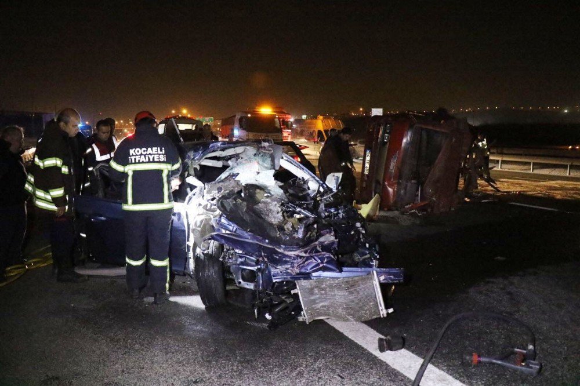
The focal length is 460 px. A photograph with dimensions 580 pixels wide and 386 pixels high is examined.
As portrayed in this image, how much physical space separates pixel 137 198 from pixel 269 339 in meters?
1.85

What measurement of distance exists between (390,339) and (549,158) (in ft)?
60.3

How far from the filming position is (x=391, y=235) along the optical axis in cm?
752

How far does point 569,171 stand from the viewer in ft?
56.1

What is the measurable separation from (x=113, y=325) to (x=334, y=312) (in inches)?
77.5

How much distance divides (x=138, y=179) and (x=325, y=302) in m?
2.12

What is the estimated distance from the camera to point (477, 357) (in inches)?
131

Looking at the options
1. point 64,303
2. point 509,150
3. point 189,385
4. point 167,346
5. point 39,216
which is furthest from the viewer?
point 509,150

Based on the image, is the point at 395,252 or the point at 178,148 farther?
the point at 395,252

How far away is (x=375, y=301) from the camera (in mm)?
4039

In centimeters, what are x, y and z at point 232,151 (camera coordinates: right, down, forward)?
(-65, -46, 512)

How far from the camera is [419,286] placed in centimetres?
514

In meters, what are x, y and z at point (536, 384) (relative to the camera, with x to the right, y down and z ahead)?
(1.68, 1.31, 3.13)

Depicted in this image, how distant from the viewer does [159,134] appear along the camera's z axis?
4578 mm

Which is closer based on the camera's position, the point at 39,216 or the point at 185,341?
the point at 185,341

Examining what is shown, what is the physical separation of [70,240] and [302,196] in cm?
270

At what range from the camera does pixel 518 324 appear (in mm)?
3881

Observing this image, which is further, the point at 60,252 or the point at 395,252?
the point at 395,252

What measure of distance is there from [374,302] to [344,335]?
1.32ft

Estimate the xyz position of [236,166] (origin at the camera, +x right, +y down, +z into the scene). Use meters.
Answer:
(-0.59, -0.30, 5.09)

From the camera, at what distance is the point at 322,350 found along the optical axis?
3627 millimetres

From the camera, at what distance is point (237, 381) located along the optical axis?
10.4ft

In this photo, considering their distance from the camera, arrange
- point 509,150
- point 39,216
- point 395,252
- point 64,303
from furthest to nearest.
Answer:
point 509,150 > point 39,216 > point 395,252 > point 64,303
